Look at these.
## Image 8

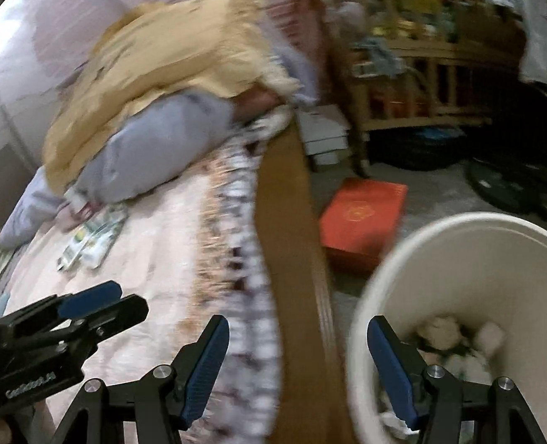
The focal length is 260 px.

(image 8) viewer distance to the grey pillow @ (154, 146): 0.361 m
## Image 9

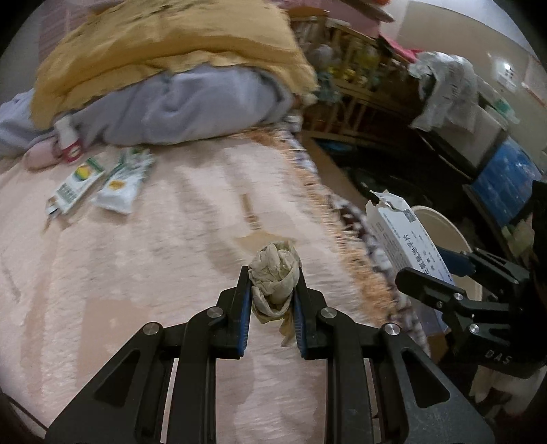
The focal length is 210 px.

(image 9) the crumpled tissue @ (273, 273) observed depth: 0.106 m
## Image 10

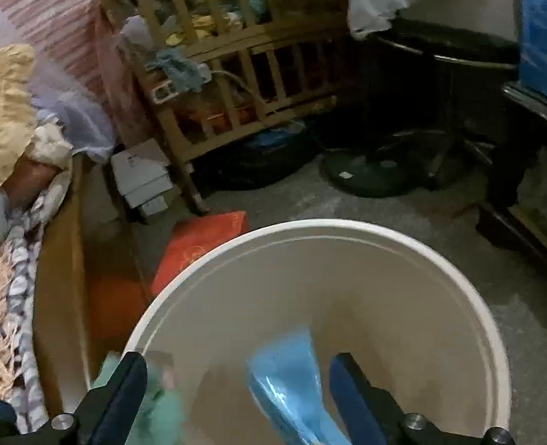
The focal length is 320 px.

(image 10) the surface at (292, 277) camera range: 0.285 m
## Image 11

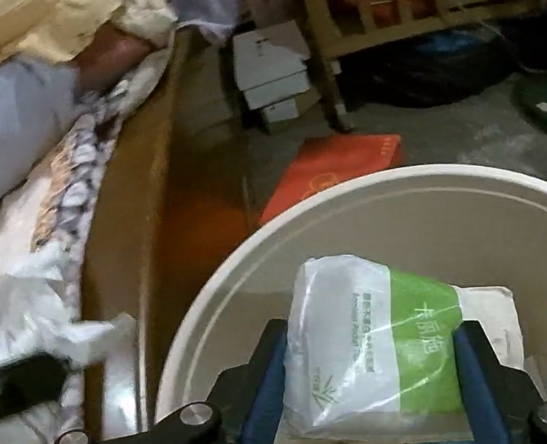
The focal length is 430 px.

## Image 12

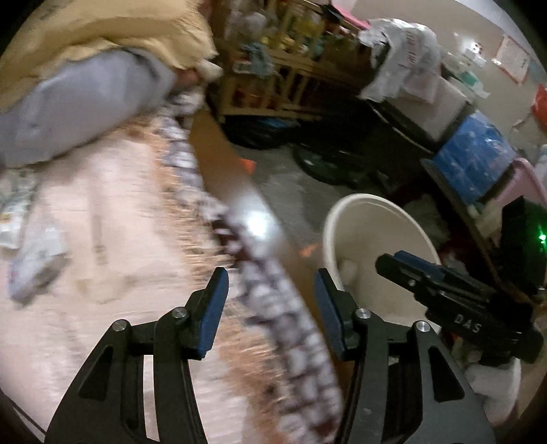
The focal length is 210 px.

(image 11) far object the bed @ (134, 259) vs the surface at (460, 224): the bed @ (134, 259)
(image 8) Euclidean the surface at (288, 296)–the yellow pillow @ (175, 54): 0.403 m
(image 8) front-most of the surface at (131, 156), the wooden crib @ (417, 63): the surface at (131, 156)
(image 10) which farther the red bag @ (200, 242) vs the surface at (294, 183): the surface at (294, 183)
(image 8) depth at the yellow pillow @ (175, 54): 0.335 m
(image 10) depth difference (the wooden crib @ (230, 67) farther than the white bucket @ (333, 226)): 0.620 m
